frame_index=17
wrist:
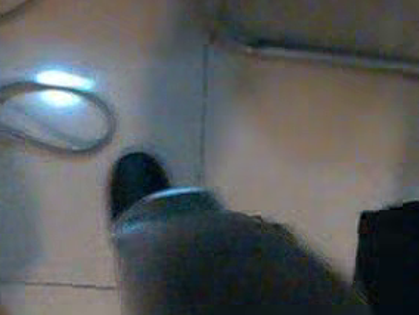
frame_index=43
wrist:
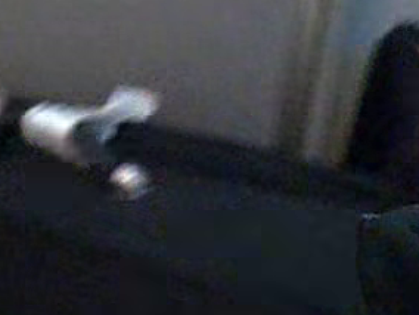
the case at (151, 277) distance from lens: 41.5 cm.
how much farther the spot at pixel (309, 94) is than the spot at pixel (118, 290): 24.9 cm.
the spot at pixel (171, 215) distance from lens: 47.7 cm.
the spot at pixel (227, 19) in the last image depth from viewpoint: 67.1 cm.
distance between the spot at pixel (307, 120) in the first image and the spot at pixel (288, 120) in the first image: 1.9 cm.
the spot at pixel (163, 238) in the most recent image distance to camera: 44.2 cm.
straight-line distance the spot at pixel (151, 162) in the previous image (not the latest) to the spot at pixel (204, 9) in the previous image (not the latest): 15.9 cm.
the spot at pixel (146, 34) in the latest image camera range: 69.6 cm.
